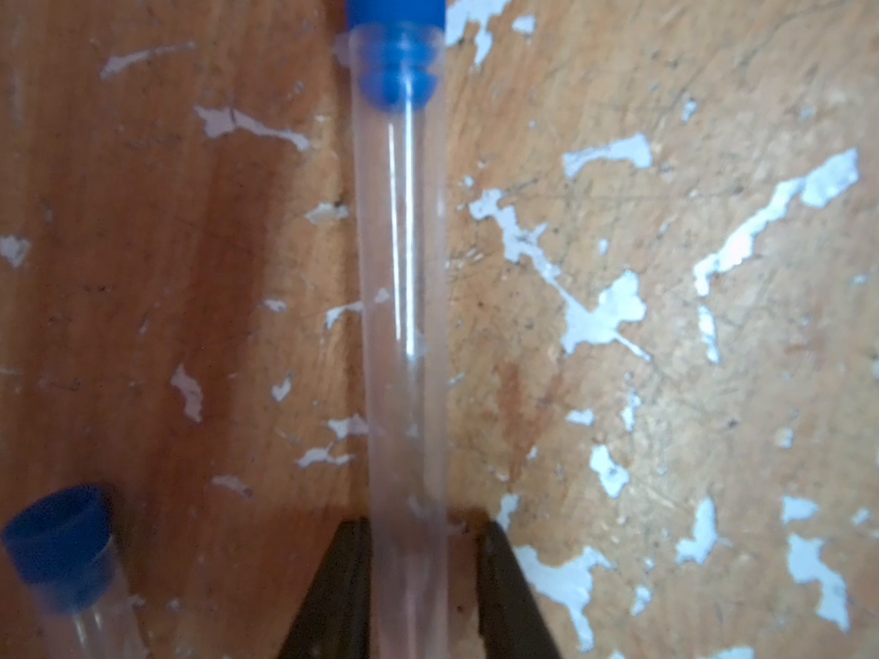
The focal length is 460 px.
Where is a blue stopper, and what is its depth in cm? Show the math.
Position in the image: (57, 535)
Edge pixels: (41, 498), (95, 601)
Size in pixels = sqrt((95 - 41)^2 + (601 - 498)^2) = 116 px
Actual size: about 2.3 cm
Distance = focal length * actual size / size in pixels = 460 * 2.3 / 116 = 9.1 cm
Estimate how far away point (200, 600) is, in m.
0.10
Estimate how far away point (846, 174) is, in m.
0.07
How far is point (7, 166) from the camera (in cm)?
8.8
